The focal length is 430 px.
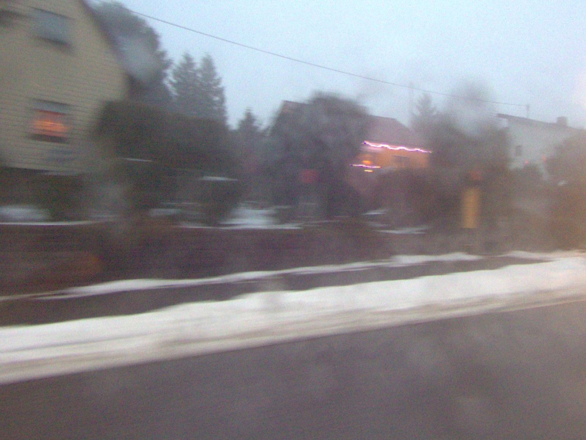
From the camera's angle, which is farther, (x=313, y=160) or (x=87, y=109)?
(x=87, y=109)

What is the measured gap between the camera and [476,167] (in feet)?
39.0

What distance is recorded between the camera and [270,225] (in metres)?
8.94

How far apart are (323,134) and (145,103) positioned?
5.66 metres

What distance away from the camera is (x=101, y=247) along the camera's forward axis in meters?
7.05

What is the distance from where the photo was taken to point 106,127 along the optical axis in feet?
43.5

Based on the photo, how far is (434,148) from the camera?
1217 centimetres

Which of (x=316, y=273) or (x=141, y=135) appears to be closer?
(x=316, y=273)

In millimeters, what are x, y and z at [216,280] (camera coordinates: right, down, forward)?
(-1362, 1033, 7844)

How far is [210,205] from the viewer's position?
8554 mm

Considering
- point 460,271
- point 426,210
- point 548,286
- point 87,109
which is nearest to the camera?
point 548,286

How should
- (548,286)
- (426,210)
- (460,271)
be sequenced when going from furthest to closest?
(426,210) → (460,271) → (548,286)

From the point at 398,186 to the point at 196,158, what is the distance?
6.77m

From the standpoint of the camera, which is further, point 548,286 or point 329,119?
point 329,119

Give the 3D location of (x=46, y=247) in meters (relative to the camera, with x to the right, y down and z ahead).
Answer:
(-3.63, 0.39, 6.62)

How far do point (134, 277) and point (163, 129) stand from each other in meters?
7.73

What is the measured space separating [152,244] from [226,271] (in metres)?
1.44

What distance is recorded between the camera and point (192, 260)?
25.9ft

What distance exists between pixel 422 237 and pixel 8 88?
516 inches

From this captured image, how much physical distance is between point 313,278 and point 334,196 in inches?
233

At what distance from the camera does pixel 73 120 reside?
14616 millimetres

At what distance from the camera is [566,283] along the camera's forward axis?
783 centimetres

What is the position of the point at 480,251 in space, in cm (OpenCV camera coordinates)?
(576, 95, 1301)
